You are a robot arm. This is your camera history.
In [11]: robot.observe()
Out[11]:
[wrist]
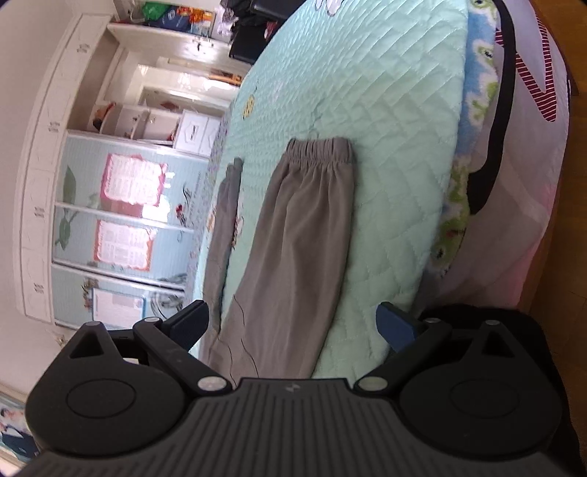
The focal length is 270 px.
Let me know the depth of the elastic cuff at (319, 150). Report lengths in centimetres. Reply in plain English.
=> The camera is separated from the elastic cuff at (319, 150) by 21.4 cm.
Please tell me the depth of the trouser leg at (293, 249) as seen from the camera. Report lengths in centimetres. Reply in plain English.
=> The z-distance from the camera to the trouser leg at (293, 249) is 20.7 cm.
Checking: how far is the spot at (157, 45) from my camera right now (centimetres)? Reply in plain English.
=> The estimated depth of the spot at (157, 45) from the camera is 212.2 cm.
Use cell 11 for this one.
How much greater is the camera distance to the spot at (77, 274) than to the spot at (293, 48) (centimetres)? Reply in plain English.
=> The extra depth of the spot at (77, 274) over the spot at (293, 48) is 185.6 cm.
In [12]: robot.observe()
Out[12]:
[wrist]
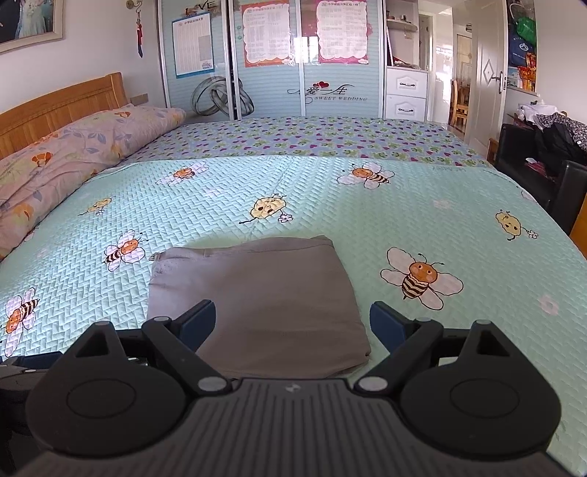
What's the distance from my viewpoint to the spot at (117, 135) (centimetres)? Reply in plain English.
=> From where the picture was taken, the spot at (117, 135) is about 108.2 cm away.
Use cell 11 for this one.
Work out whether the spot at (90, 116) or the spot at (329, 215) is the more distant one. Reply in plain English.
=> For the spot at (90, 116) versus the spot at (329, 215), the deeper object is the spot at (90, 116).
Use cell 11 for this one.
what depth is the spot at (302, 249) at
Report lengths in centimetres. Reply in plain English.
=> From the lens, the spot at (302, 249) is about 20.4 cm away.
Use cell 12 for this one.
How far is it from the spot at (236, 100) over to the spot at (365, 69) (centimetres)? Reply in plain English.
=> A string stretched from the spot at (236, 100) to the spot at (365, 69) would measure 122.9 cm.
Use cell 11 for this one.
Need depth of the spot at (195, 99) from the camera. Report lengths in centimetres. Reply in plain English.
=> In camera coordinates, the spot at (195, 99) has a depth of 365.5 cm.
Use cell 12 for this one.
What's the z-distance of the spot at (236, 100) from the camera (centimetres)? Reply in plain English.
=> Along the camera's viewing axis, the spot at (236, 100) is 230.2 cm out.
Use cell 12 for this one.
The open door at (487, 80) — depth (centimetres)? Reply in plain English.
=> The scene depth at the open door at (487, 80) is 187.1 cm.
